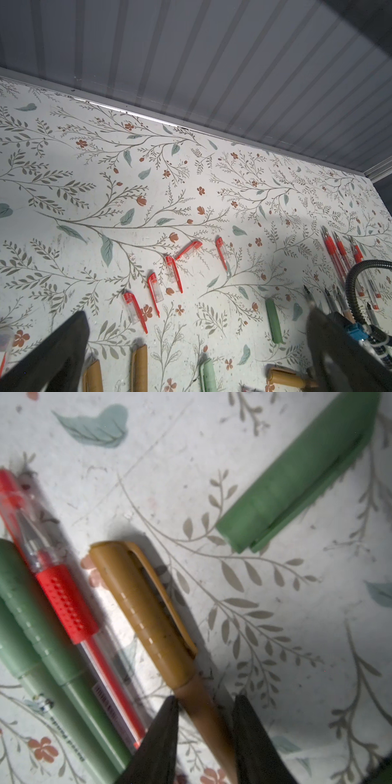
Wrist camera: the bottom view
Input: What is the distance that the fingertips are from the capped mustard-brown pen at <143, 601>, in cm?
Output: 5.3 centimeters.
